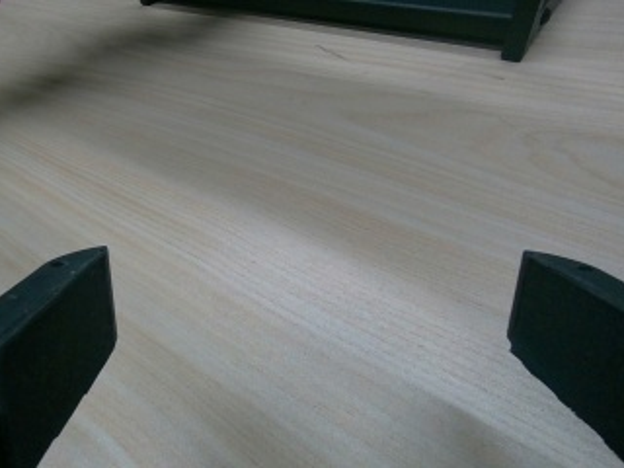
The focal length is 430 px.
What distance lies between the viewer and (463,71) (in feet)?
0.734

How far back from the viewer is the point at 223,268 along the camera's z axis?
15.1 centimetres

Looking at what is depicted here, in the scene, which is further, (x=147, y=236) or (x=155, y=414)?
(x=147, y=236)

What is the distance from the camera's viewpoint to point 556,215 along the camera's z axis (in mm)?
155

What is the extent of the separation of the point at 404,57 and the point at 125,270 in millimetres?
185

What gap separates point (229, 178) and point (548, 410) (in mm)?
139

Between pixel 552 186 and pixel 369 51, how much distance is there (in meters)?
0.133

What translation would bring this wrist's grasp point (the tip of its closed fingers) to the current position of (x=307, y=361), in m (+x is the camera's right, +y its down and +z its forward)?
(0.000, 0.031, 0.013)

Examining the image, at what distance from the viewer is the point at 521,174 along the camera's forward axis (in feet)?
0.559

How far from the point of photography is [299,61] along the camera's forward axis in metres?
0.249

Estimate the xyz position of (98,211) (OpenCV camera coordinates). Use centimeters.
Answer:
(-9.4, -1.0, 17.8)

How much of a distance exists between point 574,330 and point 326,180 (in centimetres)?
11.4

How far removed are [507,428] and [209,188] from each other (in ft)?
0.446

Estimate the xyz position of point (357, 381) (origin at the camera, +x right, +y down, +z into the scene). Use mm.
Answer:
(13, 41, 121)

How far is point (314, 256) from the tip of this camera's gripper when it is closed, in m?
0.039

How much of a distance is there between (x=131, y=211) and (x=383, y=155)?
0.111 metres

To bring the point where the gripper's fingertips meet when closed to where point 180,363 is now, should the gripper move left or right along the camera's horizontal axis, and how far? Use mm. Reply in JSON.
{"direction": "left", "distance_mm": 39}

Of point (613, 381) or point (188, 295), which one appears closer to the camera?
point (613, 381)

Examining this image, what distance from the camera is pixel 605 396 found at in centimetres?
7.4

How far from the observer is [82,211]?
7.04 inches

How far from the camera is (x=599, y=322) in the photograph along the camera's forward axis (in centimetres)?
7.3

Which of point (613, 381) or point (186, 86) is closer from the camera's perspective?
point (613, 381)

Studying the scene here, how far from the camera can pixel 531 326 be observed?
8.9 cm

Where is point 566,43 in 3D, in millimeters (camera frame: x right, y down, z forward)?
(131, -99, 232)

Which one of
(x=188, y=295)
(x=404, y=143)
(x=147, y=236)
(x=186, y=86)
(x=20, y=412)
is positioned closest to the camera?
(x=20, y=412)

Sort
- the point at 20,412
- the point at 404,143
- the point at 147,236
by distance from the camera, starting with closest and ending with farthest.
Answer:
the point at 20,412 → the point at 147,236 → the point at 404,143

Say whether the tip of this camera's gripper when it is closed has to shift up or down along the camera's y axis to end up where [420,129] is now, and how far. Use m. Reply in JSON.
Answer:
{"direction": "up", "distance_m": 0.053}
